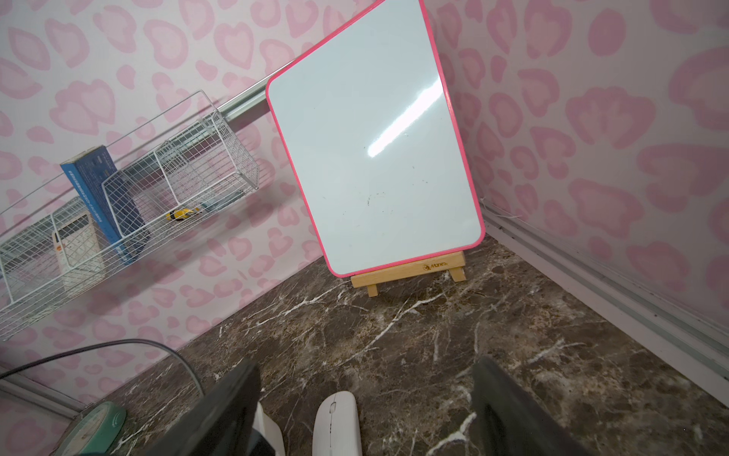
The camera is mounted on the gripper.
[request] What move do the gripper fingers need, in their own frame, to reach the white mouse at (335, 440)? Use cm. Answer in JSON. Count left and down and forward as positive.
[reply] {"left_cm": 3.2, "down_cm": 25.2, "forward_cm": 10.1}
